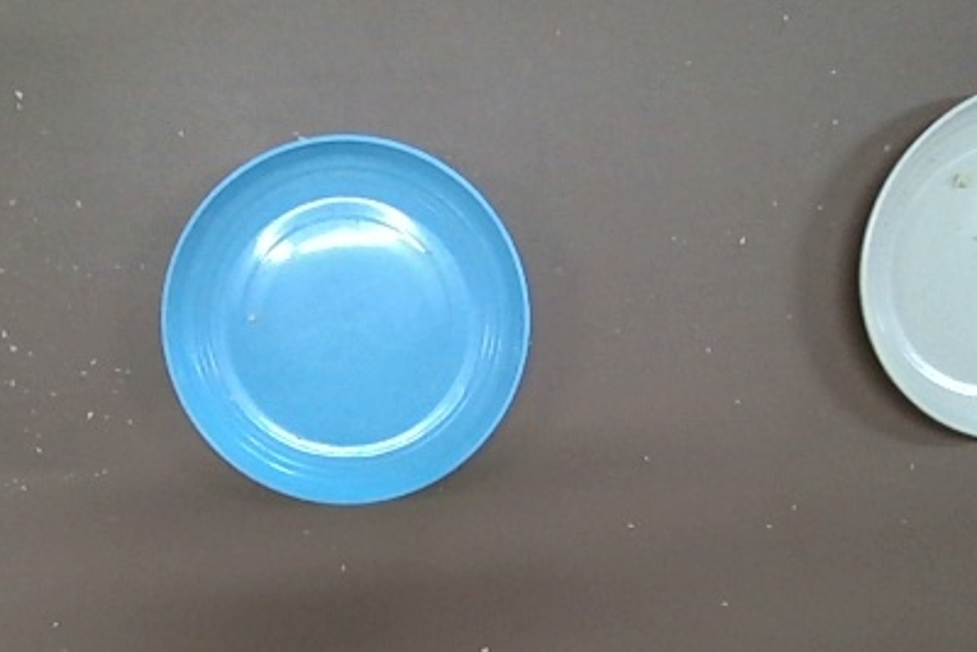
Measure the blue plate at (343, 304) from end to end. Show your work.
Real span ≈ 19.9 cm
Opposite edges: (162, 319), (528, 319)
Span in the image = 528 - 162 = 366 px
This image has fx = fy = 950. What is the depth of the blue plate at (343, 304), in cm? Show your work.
Distance = focal length * real span / span in the image = 950 * 19.9 / 366 = 51.7 cm
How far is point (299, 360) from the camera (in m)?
0.533
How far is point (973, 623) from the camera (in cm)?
58.1
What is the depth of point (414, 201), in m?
0.512
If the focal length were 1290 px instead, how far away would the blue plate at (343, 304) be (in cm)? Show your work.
Distance = focal length * real span / span in the image = 1290 * 19.9 / 366 = 70.1 cm
